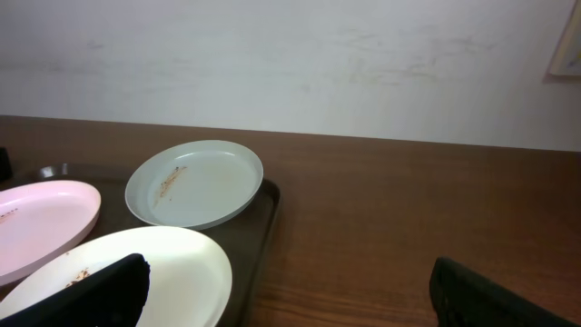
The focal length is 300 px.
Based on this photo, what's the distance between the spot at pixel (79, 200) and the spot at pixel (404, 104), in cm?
56.7 cm
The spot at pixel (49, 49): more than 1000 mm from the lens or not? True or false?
False
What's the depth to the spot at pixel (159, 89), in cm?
64.8 cm
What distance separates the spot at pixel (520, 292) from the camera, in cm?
28.6 cm
